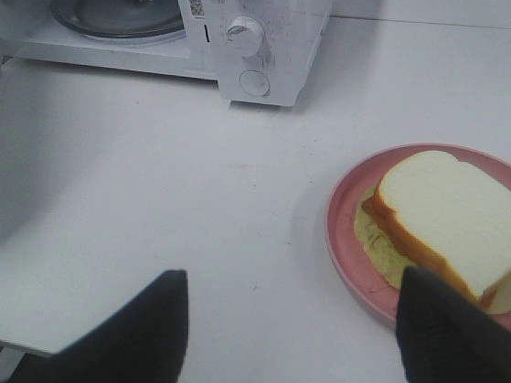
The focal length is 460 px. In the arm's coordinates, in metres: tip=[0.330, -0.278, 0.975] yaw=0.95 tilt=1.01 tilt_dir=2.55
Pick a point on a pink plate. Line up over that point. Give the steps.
Pink plate: pixel (352, 246)
Going straight down, the gripper lands: below the picture
Gap right in the picture ≈ 0.049 m
Gap up in the picture ≈ 0.154 m
Picture right, in the arm's axes = (cos(yaw), sin(yaw)) = (cos(0.95), sin(0.95)) = (0.582, 0.813)
Picture up, in the arm's axes = (-sin(yaw), cos(yaw)) = (-0.813, 0.582)
Move = gap right × picture right + gap up × picture up = 0.049 × (0.582, 0.813) + 0.154 × (-0.813, 0.582) = (-0.097, 0.129) m
New position = tip + move = (0.330, -0.278) + (-0.097, 0.129) = (0.233, -0.149) m
Distance to move = √((-0.097)² + 0.129²) = 0.161 m
Lined up already (within 0.02 m)? 0.161 ≥ 0.02, so no
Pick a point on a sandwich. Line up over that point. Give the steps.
Sandwich: pixel (462, 218)
Going straight down, the gripper lands: below the picture
Gap right in the picture ≈ 0.135 m
Gap up in the picture ≈ 0.155 m
Picture right, in the arm's axes = (cos(yaw), sin(yaw)) = (cos(0.95), sin(0.95)) = (0.582, 0.813)
Picture up, in the arm's axes = (-sin(yaw), cos(yaw)) = (-0.813, 0.582)
Move = gap right × picture right + gap up × picture up = 0.135 × (0.582, 0.813) + 0.155 × (-0.813, 0.582) = (-0.047, 0.200) m
New position = tip + move = (0.330, -0.278) + (-0.047, 0.200) = (0.283, -0.078) m
Distance to move = √((-0.047)² + 0.200²) = 0.205 m
Lined up already (within 0.02 m)? 0.205 ≥ 0.02, so no
